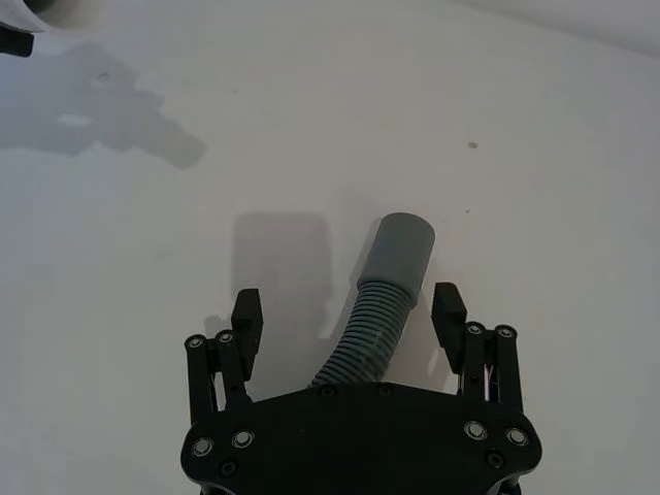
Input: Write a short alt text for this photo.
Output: A black two-fingered gripper is poised over a grey ribbed hose on a plain white surface.
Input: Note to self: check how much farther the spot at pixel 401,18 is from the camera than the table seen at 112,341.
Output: 12.2 centimeters
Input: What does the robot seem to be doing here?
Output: Reaching to grasp the hose
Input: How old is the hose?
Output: The photo doesn't show how old the hose is, so I can't tell.
